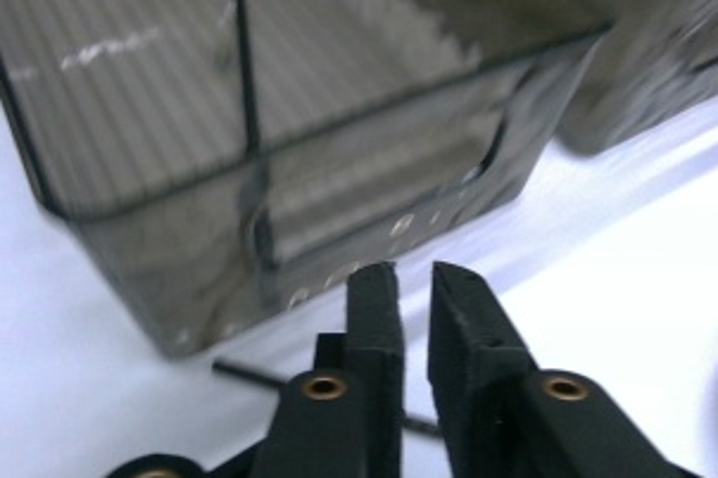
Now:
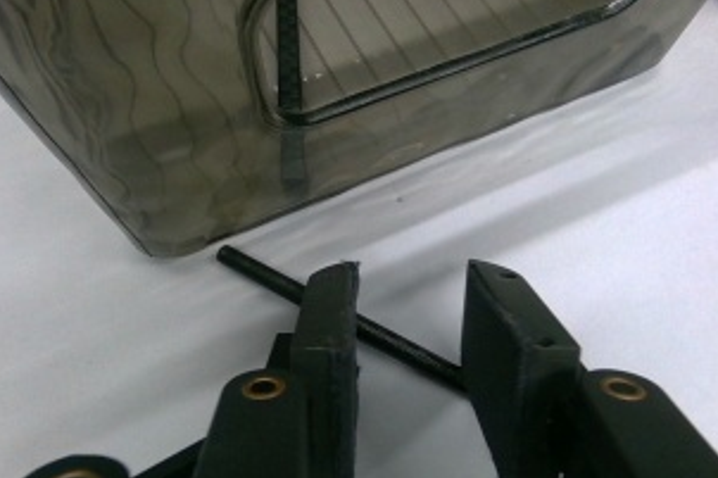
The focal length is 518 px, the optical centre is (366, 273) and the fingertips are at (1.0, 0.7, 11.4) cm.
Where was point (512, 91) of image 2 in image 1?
[420, 224]
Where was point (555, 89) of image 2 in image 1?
[449, 220]
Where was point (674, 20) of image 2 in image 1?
[521, 171]
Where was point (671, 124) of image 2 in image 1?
[532, 237]
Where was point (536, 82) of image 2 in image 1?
[437, 216]
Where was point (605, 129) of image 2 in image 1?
[487, 244]
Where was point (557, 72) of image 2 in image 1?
[447, 211]
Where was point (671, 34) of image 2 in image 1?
[523, 178]
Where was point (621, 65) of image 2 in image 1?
[492, 200]
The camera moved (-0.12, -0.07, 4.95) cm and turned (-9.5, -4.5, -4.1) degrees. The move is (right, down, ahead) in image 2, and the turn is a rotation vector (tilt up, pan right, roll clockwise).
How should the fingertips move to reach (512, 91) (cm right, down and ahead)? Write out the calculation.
Match in image 1: (420, 224)
Lens distortion: small
With the camera's turn undone = (420, 224) rotated by (9.5, 4.5, 4.1) degrees = (471, 140)
Parallax in y = 140 − 91 = 49 px
Pixels from centre = 140 − 273 = -133 px
Depth = (focal length × move down − pixels from centre × move ahead) ÷ parallax = (518 × (-0.07) − (-133) × 4.95) ÷ 49 = (-36.26 − (-658.35)) ÷ 49 = 622.09 ÷ 49 = 12.7 cm
Right of the camera = (x − centre x) × depth ÷ focal length = (512 − 366) × 12.7 ÷ 518 = 3.6 cm
Down from the camera = (y − centre y) × depth ÷ focal length = (91 − 273) × 12.7 ÷ 518 = -4.5 cm
From the fingertips = (right, down, depth) − fingertips = (3.6, -4.5, 12.7) − (1.0, 0.7, 11.4) = (2.6, -5.2, 1.3) cm
Between the fingers? no
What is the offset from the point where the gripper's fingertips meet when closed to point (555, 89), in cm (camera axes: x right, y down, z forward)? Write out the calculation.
Match in image 1: (449, 220)
Lens distortion: small
With the camera's turn undone = (449, 220) rotated by (9.5, 4.5, 4.1) degrees = (502, 137)
Parallax in x = 502 − 555 = -53 px
Pixels from centre = 502 − 366 = 136 px
Depth = (focal length × move right − pixels from centre × move ahead) ÷ parallax = (518 × (-0.12) − 136 × 4.95) ÷ (-53) = (-62.16 − 673.2) ÷ (-53) = -735.36 ÷ (-53) = 13.9 cm
Right of the camera = (x − centre x) × depth ÷ focal length = (555 − 366) × 13.9 ÷ 518 = 5.1 cm
Down from the camera = (y − centre y) × depth ÷ focal length = (89 − 273) × 13.9 ÷ 518 = -4.9 cm
From the fingertips = (right, down, depth) − fingertips = (5.1, -4.9, 13.9) − (1.0, 0.7, 11.4) = (4.1, -5.6, 2.5) cm
Between the fingers? no
